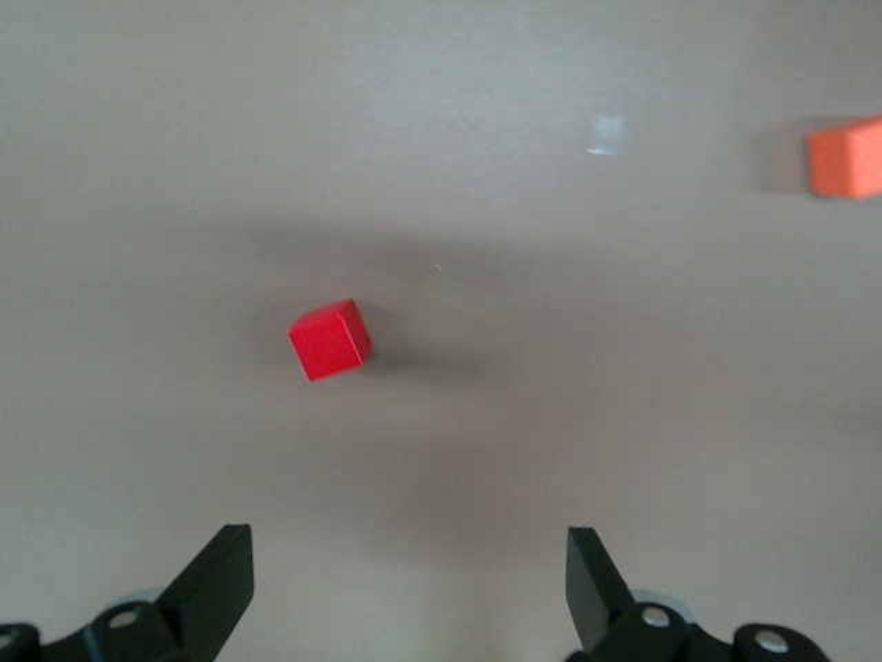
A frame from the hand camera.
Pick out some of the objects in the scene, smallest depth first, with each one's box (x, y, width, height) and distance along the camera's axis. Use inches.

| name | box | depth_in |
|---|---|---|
| orange cube | [808, 116, 74, 83] | 15.5 |
| red cube | [288, 299, 84, 83] | 17.1 |

